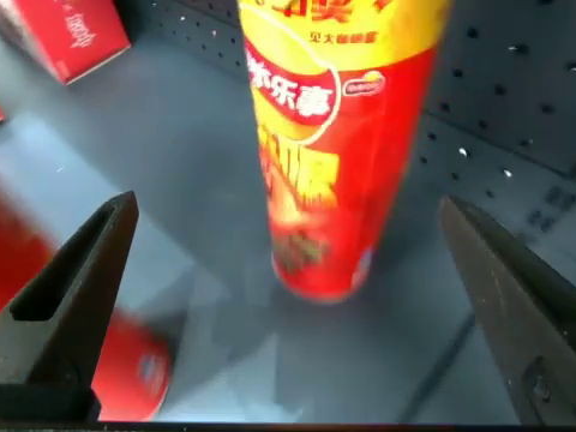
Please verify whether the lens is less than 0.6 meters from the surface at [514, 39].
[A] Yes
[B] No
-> A
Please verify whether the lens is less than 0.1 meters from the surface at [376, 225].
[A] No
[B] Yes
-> A
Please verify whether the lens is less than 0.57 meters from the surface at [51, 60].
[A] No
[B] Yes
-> B
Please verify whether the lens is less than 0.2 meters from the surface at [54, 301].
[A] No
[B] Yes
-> B
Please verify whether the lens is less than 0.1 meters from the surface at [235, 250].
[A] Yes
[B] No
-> B
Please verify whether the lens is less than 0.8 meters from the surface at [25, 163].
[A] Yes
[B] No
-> A
